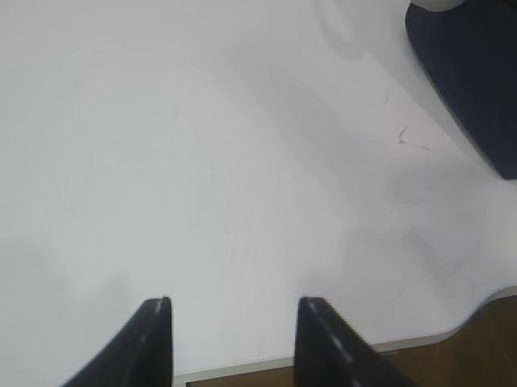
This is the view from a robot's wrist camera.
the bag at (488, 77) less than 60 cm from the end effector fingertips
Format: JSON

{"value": true}

